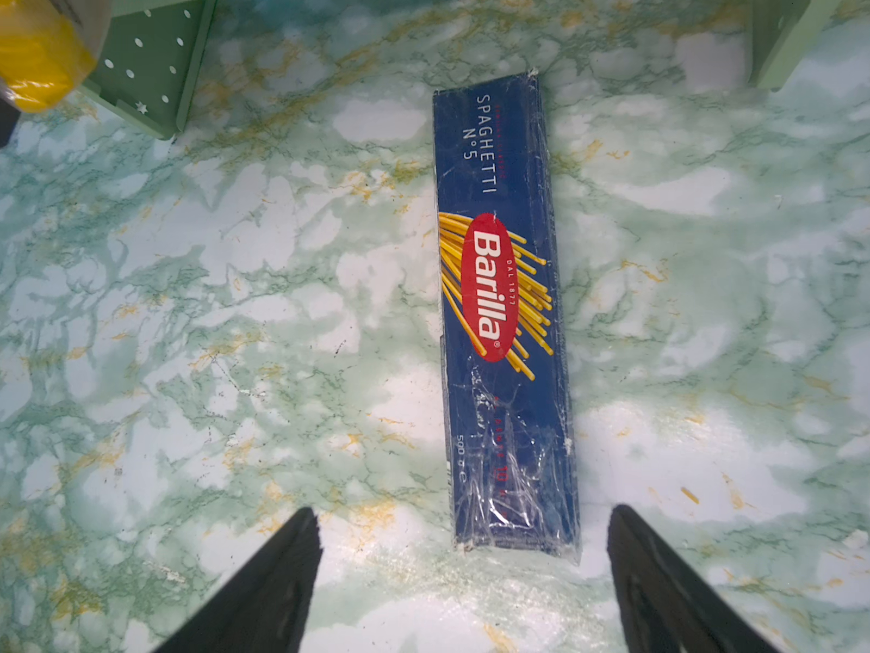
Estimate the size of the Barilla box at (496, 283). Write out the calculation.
Physical size ~ 26.0 cm
Endpoints: (481, 83), (518, 548)
Apparent size = sqrt((518 - 481)**2 + (548 - 83)**2) = 466 px
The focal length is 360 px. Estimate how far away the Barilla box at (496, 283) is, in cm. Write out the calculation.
Distance from the camera = focal length * physical size / apparent size = 360 * 26.0 / 466 = 20.1 cm
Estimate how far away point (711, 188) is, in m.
0.223
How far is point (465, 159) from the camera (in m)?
0.229
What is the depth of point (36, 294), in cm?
38.1
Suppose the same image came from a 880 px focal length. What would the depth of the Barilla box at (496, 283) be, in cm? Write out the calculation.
Distance from the camera = focal length * physical size / apparent size = 880 * 26.0 / 466 = 49.1 cm
